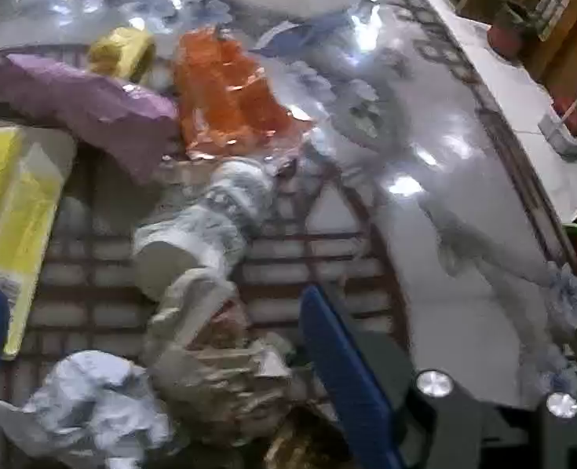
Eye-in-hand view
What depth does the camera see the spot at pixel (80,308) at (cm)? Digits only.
24.6
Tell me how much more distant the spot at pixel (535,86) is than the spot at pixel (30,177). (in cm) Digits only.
206.1
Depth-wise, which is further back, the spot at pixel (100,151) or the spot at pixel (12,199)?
spot at pixel (100,151)
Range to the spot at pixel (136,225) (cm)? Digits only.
28.4
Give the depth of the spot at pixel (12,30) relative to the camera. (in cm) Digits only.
33.0
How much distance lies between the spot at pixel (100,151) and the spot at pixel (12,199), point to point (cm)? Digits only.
7.8
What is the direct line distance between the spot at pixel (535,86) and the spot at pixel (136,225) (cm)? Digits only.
262.1
